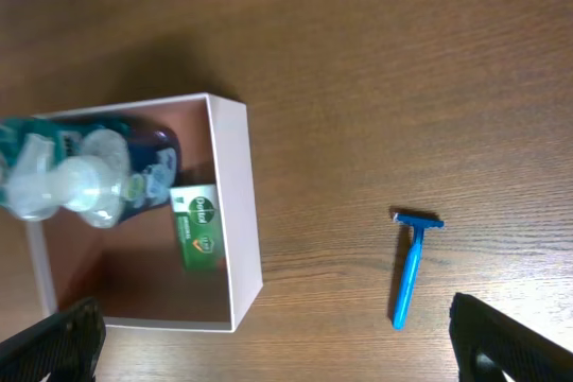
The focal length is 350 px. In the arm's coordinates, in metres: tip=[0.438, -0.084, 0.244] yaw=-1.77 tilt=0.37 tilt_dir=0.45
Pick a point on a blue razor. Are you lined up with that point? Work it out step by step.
Blue razor: pixel (421, 223)
Going straight down, the gripper lands at: (328, 192)
Gap right in the picture ~ 0.084 m
Gap up in the picture ~ -0.024 m
Picture right, in the arm's axes = (cos(yaw), sin(yaw)) = (cos(-1.77), sin(-1.77)) = (-0.198, -0.980)
Picture up, in the arm's axes = (-sin(yaw), cos(yaw)) = (0.980, -0.198)
Move = gap right * picture right + gap up * picture up = 0.084 * (-0.198, -0.980) + (-0.024) * (0.980, -0.198) = (-0.040, -0.078) m
New position = tip + move = (0.438, -0.084) + (-0.040, -0.078) = (0.398, -0.162) m
Length of the move = sqrt((-0.040)**2 + (-0.078)**2) = 0.088 m
Lined up (within 0.02 m)? 0.088 >= 0.02, so no
